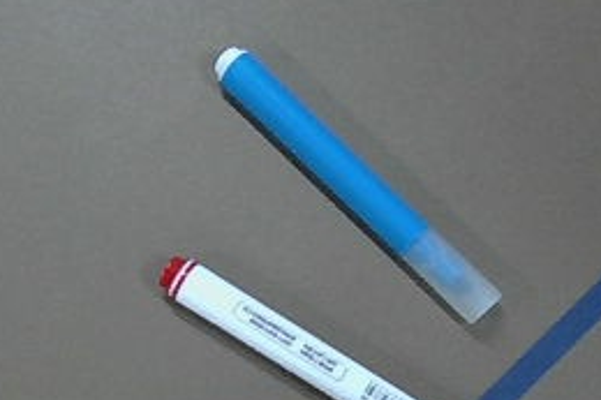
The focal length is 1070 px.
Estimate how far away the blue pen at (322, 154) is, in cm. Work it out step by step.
True span ≈ 13.2 cm
Edge pixels: (220, 56), (486, 310)
Apparent span = √((486 - 220)² + (310 - 56)²) = 368 px
Distance = focal length · true span / apparent span = 1070 · 13.2 / 368 = 38.4 cm
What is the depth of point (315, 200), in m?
0.390
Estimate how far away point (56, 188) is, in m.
0.394
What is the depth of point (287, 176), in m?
0.392
